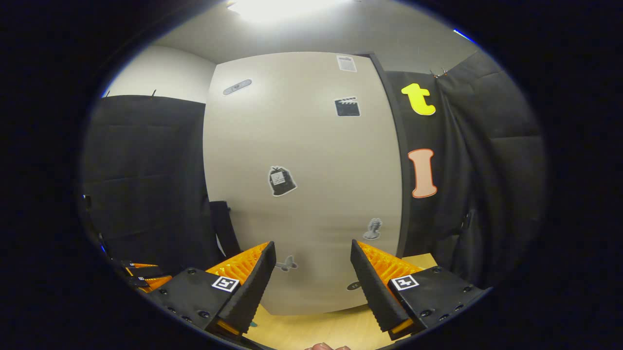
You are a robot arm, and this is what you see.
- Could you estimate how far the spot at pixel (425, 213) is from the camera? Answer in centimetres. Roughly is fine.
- 72 cm.
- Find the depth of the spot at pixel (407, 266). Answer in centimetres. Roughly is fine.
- The camera is 9 cm from the spot at pixel (407, 266).
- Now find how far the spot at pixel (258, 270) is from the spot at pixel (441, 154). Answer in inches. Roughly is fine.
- I'd say 40 in.
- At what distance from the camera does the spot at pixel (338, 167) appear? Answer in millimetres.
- About 260 mm from the camera.
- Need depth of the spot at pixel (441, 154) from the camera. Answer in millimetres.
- The depth is 677 mm.
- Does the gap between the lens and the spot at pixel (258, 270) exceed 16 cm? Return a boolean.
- False
